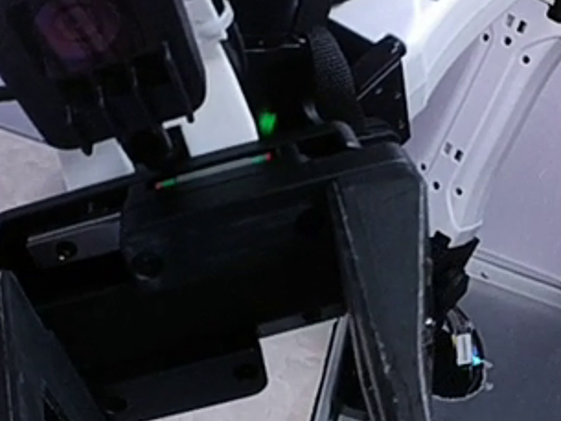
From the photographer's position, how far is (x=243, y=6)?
0.678 feet

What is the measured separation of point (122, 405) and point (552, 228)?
0.672m

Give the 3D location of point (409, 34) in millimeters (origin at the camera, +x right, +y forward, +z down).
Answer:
(57, 277, -78)

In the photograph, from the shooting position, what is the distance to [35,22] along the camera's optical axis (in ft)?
0.326

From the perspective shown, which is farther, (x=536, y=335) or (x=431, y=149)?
(x=536, y=335)

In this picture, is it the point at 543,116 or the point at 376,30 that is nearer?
the point at 376,30

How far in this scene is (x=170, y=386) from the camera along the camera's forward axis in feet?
0.559

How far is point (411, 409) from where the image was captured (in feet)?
0.360

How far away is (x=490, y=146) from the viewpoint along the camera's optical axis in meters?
0.425

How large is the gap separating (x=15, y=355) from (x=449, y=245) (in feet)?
1.284

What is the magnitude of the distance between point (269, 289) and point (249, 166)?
0.104ft

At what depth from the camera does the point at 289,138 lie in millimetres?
159

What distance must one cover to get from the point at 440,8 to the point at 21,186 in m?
0.508

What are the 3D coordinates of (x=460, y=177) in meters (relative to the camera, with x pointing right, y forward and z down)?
(0.126, 0.444, -0.024)

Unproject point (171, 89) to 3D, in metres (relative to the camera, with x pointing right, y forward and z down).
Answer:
(-0.020, 0.120, -0.023)

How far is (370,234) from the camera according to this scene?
129 millimetres

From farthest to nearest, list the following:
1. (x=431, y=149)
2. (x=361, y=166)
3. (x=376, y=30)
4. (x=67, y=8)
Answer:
1. (x=431, y=149)
2. (x=376, y=30)
3. (x=361, y=166)
4. (x=67, y=8)

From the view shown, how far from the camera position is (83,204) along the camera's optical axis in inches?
6.22

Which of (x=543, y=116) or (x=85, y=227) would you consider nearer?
(x=85, y=227)

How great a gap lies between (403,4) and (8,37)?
0.219m

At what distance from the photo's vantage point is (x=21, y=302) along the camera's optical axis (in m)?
0.143

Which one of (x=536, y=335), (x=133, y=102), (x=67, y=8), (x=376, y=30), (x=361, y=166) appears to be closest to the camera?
(x=67, y=8)

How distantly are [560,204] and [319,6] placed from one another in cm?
59.1
